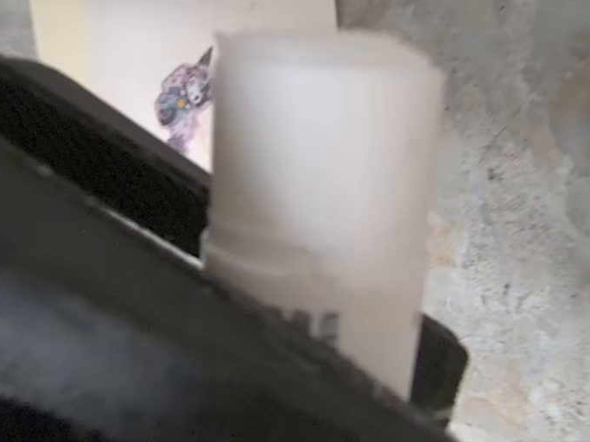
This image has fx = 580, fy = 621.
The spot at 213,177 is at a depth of 0.062 meters.
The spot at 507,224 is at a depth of 0.183 meters.
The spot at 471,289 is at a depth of 0.186 meters.
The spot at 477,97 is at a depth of 0.191 meters.
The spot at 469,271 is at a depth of 0.187 meters.
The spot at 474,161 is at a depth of 0.189 meters.
